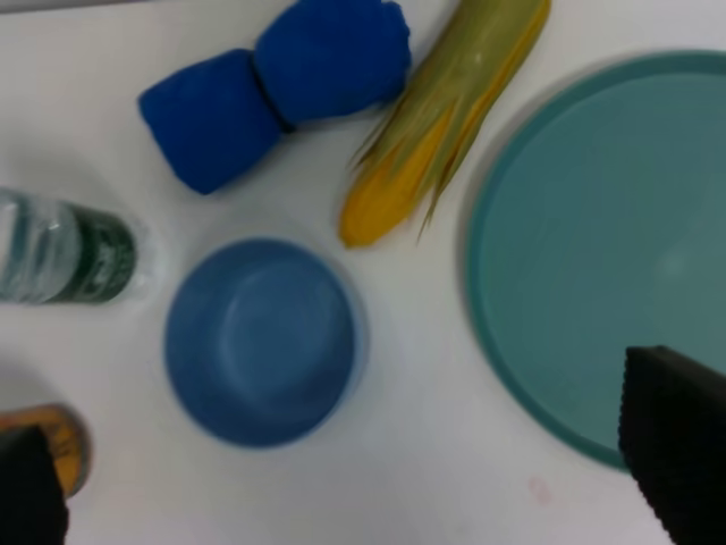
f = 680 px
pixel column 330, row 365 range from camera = 38 centimetres
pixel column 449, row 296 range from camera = 37 centimetres
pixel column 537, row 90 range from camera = 36 centimetres
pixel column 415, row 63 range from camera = 38 centimetres
